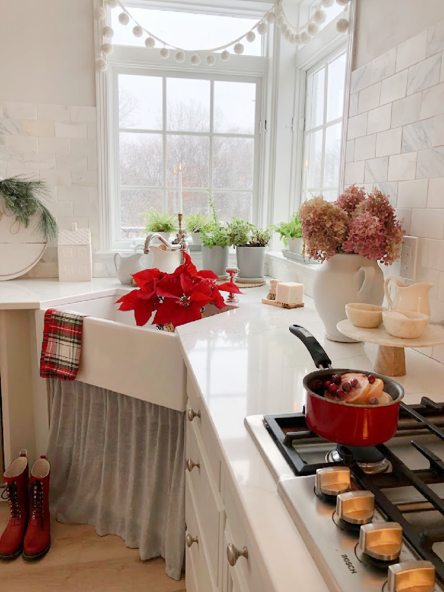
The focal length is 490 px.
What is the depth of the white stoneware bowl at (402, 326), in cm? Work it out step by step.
Edges: (382, 321), (428, 324)
Real span ≈ 9.8 cm
Span in the image = √((428 − 382)² + (324 − 321)²) = 46 px
Distance = focal length × real span ÷ span in the image = 490 × 9.8 ÷ 46 = 104.4 cm
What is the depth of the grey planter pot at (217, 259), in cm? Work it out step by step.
Edges: (219, 245), (219, 276)
Real span ≈ 15.8 cm
Span in the image = 276 − 245 = 31 px
Distance = focal length × real span ÷ span in the image = 490 × 15.8 ÷ 31 = 249.7 cm
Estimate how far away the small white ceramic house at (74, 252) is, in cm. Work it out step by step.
Edges: (75, 222), (77, 281)
Real span ≈ 29.2 cm
Span in the image = √((77 − 75)² + (281 − 222)²) = 59 px
Distance = focal length × real span ÷ span in the image = 490 × 29.2 ÷ 59 = 242.5 cm
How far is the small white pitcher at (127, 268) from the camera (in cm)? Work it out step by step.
Edges: (127, 254), (127, 285)
Real span ≈ 14.9 cm
Span in the image = 285 − 254 = 31 px
Distance = focal length × real span ÷ span in the image = 490 × 14.9 ÷ 31 = 235.5 cm
